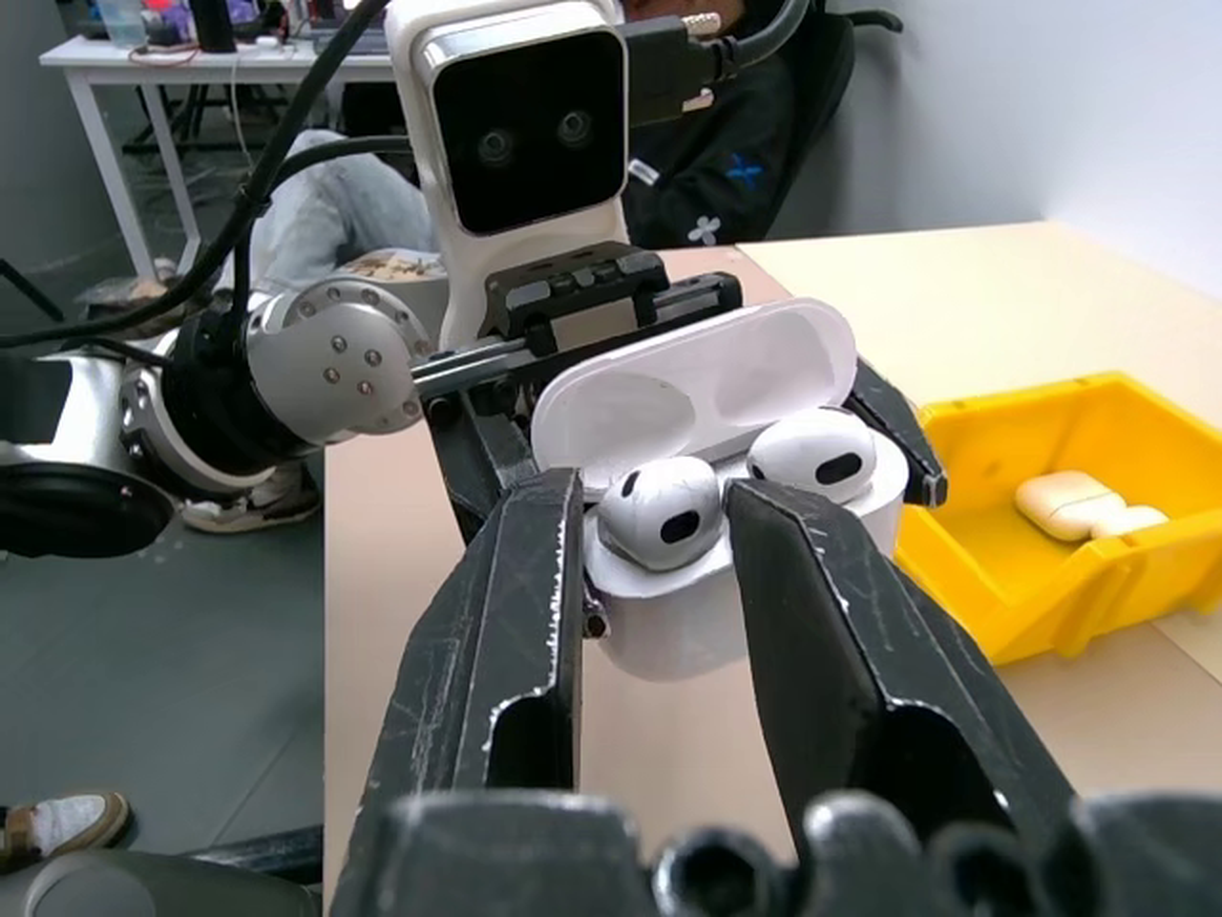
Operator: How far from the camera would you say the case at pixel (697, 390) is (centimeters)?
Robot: ~11.9 centimeters
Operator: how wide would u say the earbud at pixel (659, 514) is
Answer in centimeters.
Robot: ~1.8 centimeters
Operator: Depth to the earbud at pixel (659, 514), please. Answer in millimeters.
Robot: ~107 millimeters
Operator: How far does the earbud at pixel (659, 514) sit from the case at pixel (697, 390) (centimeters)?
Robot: ~2.3 centimeters
